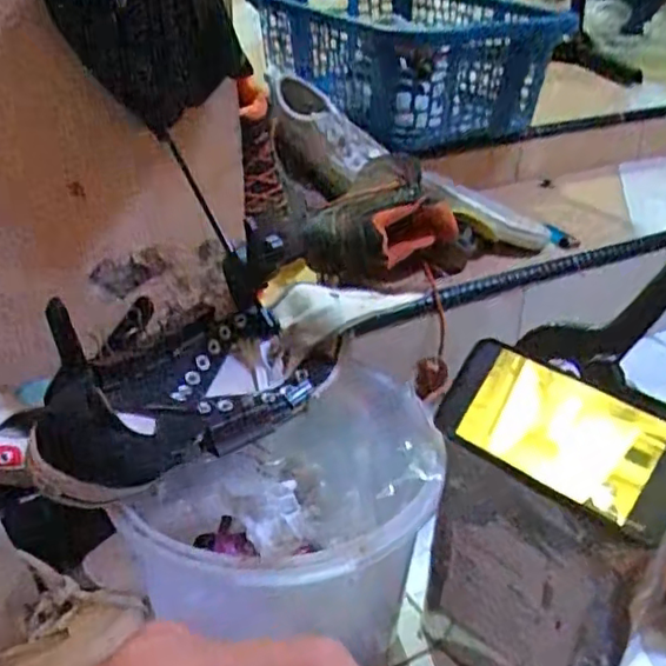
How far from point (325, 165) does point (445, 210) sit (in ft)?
0.757

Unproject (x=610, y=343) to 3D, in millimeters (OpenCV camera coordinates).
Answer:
(194, 7, 501)

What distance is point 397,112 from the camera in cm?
105.0

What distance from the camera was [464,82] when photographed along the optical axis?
1058mm

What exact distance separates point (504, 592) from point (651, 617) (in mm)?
170

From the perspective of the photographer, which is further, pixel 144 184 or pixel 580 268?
pixel 580 268

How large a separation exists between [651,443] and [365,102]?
2.499 feet

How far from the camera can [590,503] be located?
0.452 metres

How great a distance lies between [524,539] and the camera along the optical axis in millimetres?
517

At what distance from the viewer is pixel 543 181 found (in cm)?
121.5

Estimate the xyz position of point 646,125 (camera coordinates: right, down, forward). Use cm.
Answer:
(55.0, -36.3, 127.1)

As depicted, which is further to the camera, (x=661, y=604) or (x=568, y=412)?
(x=661, y=604)

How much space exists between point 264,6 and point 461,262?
671mm

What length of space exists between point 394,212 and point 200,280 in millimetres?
253

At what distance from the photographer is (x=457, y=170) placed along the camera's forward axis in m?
1.164

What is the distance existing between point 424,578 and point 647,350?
56.0 centimetres

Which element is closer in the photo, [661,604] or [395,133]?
[661,604]

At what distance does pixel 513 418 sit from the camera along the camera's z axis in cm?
49.2

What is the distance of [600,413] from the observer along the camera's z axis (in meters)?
0.471

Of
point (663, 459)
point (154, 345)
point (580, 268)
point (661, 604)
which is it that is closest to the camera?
point (663, 459)

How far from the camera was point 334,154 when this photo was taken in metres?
0.978

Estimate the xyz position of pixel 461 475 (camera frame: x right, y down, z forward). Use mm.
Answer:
(95, 106, 526)

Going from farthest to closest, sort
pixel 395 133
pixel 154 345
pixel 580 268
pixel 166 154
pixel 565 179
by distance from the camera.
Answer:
pixel 565 179
pixel 395 133
pixel 580 268
pixel 166 154
pixel 154 345
